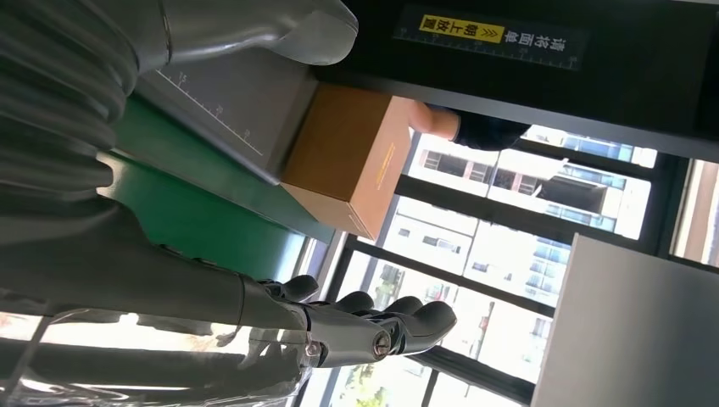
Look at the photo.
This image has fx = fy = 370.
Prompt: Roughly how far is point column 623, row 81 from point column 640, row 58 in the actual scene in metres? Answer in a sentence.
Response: In the real scene, point column 623, row 81 and point column 640, row 58 are separated by 0.027m, point to point.

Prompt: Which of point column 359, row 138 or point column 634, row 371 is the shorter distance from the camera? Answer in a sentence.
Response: Looking at point column 359, row 138 and point column 634, row 371, what sits nearer the lens is point column 359, row 138.

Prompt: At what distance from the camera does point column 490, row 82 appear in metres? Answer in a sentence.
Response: The estimated depth of point column 490, row 82 from the camera is 0.362m.

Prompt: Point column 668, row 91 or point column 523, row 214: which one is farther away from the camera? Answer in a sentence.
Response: Looking at point column 668, row 91 and point column 523, row 214, the one further back is point column 523, row 214.

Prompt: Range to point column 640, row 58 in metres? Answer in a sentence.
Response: The distance from the camera to point column 640, row 58 comes out to 0.330m.

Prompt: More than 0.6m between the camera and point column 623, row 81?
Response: No.

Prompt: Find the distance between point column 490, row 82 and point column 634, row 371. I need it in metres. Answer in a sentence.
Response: Going straight from point column 490, row 82 to point column 634, row 371 covers 2.004m.

